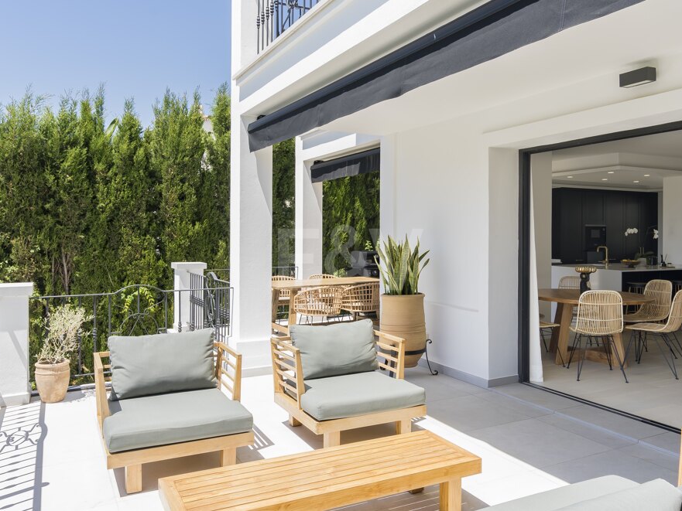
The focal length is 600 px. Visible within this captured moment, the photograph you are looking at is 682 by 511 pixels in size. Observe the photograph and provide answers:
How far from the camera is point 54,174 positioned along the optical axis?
8.52 m

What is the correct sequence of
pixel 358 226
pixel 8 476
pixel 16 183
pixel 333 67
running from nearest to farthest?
1. pixel 8 476
2. pixel 333 67
3. pixel 16 183
4. pixel 358 226

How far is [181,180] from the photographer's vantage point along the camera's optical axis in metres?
9.64

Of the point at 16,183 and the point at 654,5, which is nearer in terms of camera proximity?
the point at 654,5

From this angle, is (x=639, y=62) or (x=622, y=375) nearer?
(x=639, y=62)

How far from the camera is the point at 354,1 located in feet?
13.9

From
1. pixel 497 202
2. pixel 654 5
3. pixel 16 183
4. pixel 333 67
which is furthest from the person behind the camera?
pixel 16 183

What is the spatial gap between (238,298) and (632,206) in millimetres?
11016

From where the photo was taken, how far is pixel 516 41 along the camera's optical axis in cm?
293

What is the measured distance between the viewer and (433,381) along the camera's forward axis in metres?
6.00

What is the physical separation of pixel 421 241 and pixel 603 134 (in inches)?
96.0

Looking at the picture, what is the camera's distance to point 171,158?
945cm

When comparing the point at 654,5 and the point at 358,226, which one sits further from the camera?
the point at 358,226

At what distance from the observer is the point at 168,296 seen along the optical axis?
30.7 ft

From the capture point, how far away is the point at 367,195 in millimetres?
11911

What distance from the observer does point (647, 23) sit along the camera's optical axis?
3186mm

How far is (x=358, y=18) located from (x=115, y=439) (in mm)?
3117

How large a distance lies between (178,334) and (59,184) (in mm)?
5399

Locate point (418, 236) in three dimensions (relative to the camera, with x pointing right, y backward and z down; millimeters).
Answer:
(878, -6724, -209)

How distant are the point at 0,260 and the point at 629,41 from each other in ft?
26.6

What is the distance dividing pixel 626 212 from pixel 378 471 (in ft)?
42.5

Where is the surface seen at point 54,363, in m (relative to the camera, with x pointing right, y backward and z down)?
(-2.42, -5.15, 0.92)

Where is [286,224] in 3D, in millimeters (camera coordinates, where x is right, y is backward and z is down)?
(-1011, -11306, -582)
